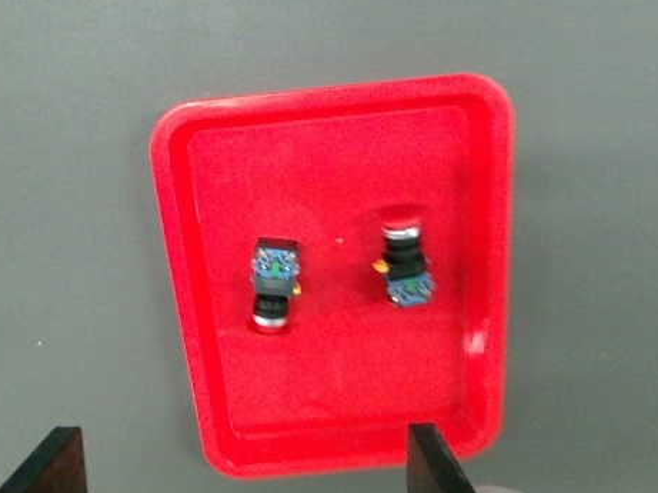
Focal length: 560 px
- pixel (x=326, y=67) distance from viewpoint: 416 mm
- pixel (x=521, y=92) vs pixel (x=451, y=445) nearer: Pixel (x=521, y=92)
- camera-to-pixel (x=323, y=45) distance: 410 mm
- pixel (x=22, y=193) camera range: 421 mm
